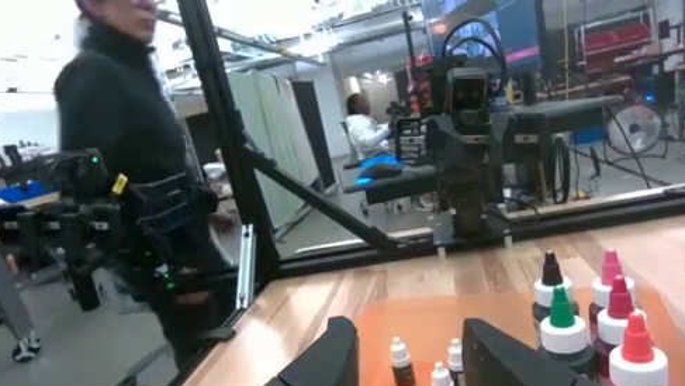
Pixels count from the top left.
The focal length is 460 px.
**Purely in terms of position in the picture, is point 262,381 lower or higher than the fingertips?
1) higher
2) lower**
2

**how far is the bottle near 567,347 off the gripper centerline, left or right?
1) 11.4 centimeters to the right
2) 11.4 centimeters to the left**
1

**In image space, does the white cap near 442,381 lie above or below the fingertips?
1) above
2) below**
2

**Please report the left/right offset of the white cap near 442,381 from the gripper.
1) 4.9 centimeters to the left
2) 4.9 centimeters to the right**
2

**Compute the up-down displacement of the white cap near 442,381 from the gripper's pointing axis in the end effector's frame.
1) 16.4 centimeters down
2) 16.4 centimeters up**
1

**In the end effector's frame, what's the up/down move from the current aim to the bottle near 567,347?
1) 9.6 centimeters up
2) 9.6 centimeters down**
2

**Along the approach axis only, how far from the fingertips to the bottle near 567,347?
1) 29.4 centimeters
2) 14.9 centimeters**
2

